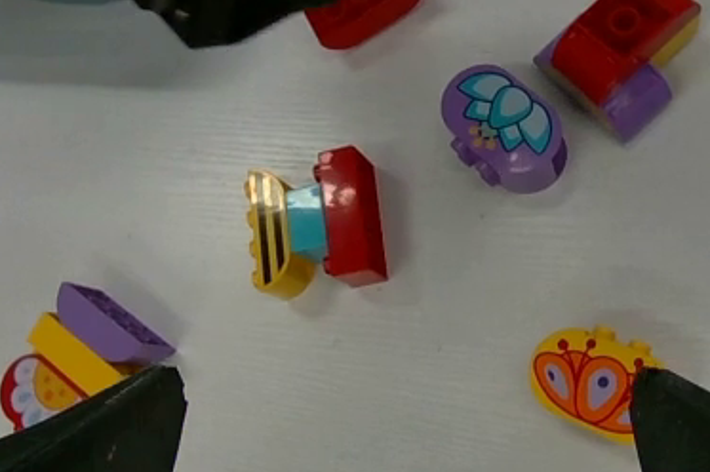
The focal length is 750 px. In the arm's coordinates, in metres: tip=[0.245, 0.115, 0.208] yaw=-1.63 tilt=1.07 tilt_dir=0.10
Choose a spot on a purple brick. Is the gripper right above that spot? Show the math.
Purple brick: pixel (98, 320)
Where the gripper would land: (534, 406)
Error right in the image ≈ -0.219 m
Error up in the image ≈ 0.045 m
Image right, in the arm's axes = (cos(yaw), sin(yaw)) = (cos(-1.63), sin(-1.63)) = (-0.059, -0.998)
Image up, in the arm's axes = (-sin(yaw), cos(yaw)) = (0.998, -0.059)
Move = error right · image right + error up · image up = -0.219 · (-0.059, -0.998) + 0.045 · (0.998, -0.059) = (0.058, 0.216) m
Goal = tip + move = (0.245, 0.115) + (0.058, 0.216) = (0.303, 0.331) m
Length of the move = √(0.058² + 0.216²) = 0.224 m
Lined up (within 0.02 m)? 0.224 ≥ 0.02, so no
